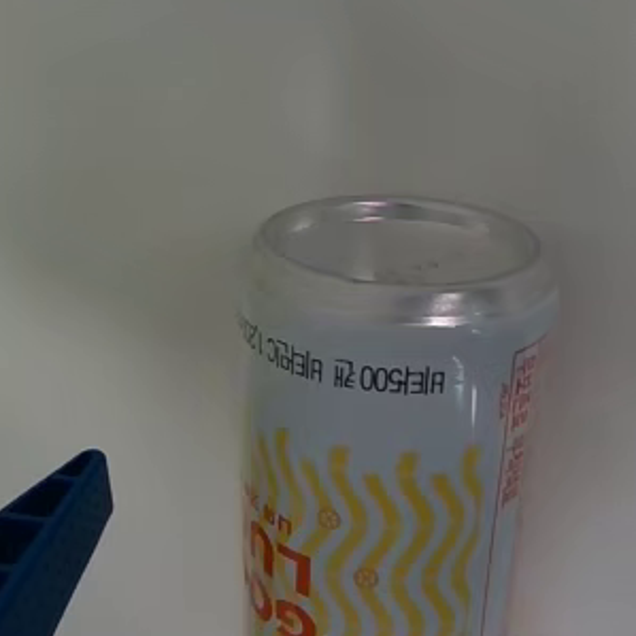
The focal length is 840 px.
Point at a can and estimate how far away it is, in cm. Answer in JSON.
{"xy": [390, 541], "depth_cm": 12.7}
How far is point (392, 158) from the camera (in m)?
0.162
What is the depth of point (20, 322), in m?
0.197
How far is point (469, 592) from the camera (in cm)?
13.3
